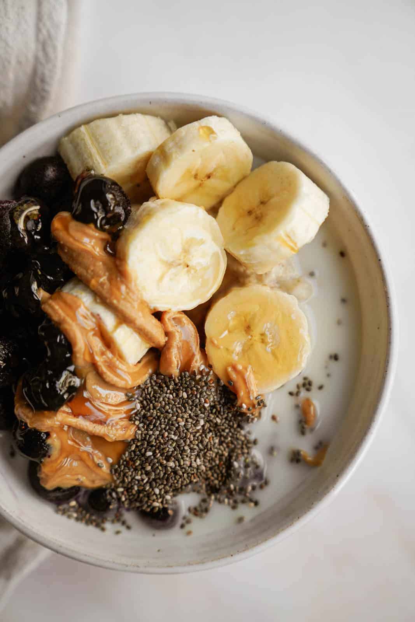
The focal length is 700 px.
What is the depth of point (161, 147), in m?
0.20
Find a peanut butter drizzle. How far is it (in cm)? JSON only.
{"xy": [105, 275], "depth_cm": 19.5}
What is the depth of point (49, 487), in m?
0.21
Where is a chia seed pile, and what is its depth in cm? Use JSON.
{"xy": [186, 447], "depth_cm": 21.5}
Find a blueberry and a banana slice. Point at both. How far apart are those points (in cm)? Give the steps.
Blueberry: at (100, 203), depth ≈ 19.2 cm
Banana slice: at (115, 147), depth ≈ 20.4 cm
Offset across the image ≈ 1.9 cm
Depth offset = 20.4 - 19.2 = 1.2 cm
Distance = sqrt(offset across the image^2 + depth offset^2) = sqrt(1.9^2 + 1.2^2) = 2.2 cm
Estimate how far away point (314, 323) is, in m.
0.23
